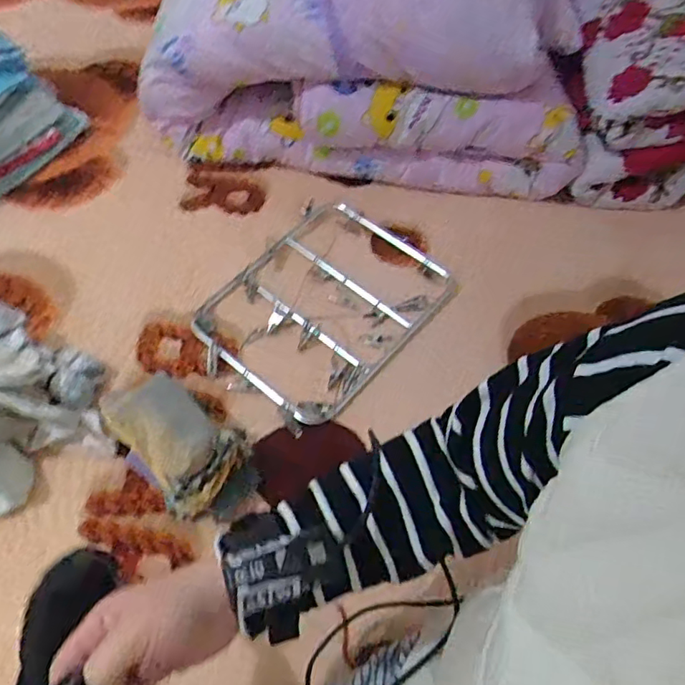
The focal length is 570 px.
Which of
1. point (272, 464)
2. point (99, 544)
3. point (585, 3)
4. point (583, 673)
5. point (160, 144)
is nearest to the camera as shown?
point (583, 673)

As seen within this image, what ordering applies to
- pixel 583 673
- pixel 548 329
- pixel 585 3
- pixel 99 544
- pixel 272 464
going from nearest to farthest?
pixel 583 673 < pixel 99 544 < pixel 272 464 < pixel 548 329 < pixel 585 3

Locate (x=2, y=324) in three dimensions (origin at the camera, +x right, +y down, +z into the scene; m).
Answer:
(-0.414, -0.022, 0.696)

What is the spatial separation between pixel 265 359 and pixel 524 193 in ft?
1.82

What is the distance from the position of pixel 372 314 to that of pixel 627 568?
0.63 meters

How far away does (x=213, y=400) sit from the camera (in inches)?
29.72

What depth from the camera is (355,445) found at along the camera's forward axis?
722mm

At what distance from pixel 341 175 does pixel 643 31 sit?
0.54m

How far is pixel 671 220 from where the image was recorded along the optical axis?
100.8 cm

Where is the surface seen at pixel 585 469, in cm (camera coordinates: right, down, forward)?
(10.4, 5.4, 24.5)

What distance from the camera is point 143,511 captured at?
651mm

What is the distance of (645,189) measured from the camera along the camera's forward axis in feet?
3.18

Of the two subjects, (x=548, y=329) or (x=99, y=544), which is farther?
(x=548, y=329)

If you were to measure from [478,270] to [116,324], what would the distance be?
0.66 metres

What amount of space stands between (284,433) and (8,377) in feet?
1.06

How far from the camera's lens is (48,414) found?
0.66 meters

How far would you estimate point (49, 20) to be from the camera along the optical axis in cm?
127.1

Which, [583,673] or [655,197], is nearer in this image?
[583,673]

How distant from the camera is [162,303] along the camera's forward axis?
2.730 feet

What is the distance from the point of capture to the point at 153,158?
3.176 feet

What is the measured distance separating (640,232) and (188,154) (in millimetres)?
812

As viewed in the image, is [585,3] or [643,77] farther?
[585,3]

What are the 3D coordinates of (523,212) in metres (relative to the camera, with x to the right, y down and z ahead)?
(0.324, -0.233, 1.021)
